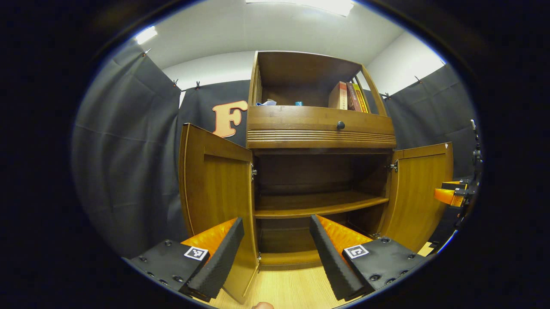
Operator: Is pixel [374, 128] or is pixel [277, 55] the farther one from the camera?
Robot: Comparing pixel [374, 128] with pixel [277, 55], the object at greater depth is pixel [277, 55].
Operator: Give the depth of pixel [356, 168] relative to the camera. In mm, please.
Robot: The camera depth at pixel [356, 168] is 690 millimeters.
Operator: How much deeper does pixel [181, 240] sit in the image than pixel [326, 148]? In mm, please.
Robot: The distance from the camera to pixel [181, 240] exceeds that to pixel [326, 148] by 233 millimeters.
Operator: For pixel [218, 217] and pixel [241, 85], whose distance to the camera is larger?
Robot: Checking pixel [218, 217] against pixel [241, 85], the farther from the camera turns out to be pixel [241, 85].
